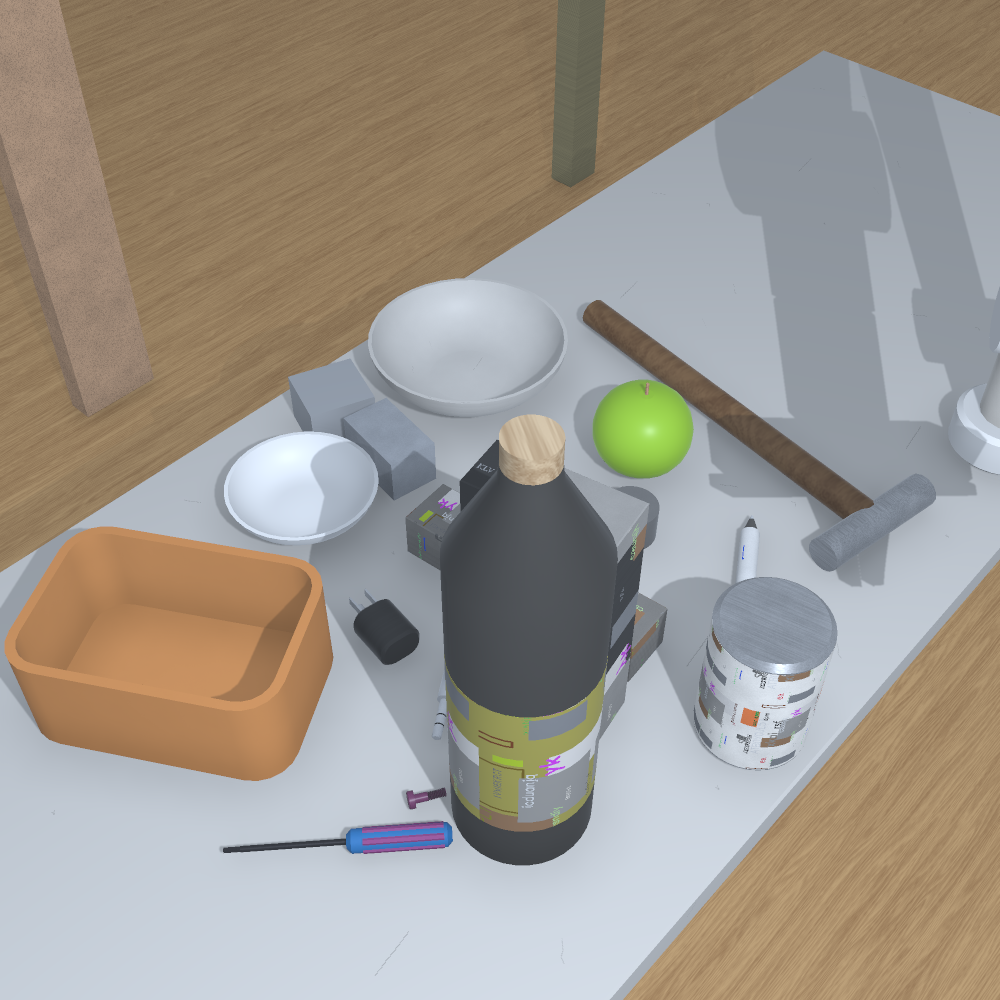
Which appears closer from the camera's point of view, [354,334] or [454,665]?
[454,665]

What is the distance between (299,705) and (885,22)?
10.628 feet

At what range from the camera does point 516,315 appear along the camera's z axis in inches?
43.29

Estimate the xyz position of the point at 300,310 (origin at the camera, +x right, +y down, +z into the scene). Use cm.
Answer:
(-40.2, -38.2, 256.0)

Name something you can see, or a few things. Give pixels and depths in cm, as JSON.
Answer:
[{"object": "screwdriver", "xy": [374, 839], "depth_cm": 75.8}, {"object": "can", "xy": [763, 672], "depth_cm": 73.4}]

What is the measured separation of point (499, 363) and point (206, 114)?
90.39 inches

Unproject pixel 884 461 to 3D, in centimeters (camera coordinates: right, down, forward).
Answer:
(30.5, -3.1, 100.8)

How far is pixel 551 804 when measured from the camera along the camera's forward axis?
718mm

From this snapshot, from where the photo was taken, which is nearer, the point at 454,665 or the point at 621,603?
the point at 454,665

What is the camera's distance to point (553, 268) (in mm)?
1188

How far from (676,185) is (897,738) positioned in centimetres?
96.3

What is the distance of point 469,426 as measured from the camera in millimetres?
1035

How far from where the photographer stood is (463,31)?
3.42 m

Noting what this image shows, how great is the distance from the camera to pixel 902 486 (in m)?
0.95

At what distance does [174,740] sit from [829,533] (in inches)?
18.76

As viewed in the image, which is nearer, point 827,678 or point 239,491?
point 827,678

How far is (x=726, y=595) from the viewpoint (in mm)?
768

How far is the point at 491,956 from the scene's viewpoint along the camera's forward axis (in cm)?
72.4
